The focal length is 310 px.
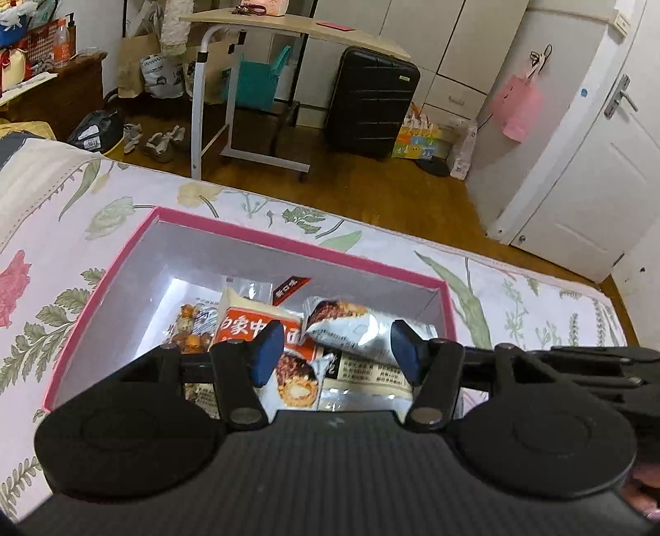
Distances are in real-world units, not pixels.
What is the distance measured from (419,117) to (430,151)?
8.48 inches

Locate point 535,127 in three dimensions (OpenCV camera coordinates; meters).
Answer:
(0.886, -0.557, 1.054)

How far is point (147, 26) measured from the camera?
3.271 ft

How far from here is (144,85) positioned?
1.14 meters

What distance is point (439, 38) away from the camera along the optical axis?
121.7 cm

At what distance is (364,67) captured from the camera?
1.17m

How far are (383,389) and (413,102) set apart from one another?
1.66 meters

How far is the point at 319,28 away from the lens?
0.65m

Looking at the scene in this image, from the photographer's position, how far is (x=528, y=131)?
1101 mm

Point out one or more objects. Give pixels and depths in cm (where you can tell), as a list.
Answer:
- orange packet (243, 322): 20.4 cm
- small dark red tag (291, 285): 27.3 cm
- silver snack bar packet (351, 330)
- pink box (231, 231): 26.3 cm
- floral bedsheet (50, 215)

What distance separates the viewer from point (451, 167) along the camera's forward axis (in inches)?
65.57

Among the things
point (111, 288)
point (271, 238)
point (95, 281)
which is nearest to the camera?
point (111, 288)

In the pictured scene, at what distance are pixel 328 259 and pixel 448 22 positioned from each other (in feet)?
5.15

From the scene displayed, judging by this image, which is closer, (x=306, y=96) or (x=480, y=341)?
(x=480, y=341)

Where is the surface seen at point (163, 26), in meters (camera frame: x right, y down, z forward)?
(-0.648, -0.869, 0.792)

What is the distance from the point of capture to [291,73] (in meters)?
1.27

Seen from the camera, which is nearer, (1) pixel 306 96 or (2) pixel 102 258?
(2) pixel 102 258

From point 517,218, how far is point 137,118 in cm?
194.6
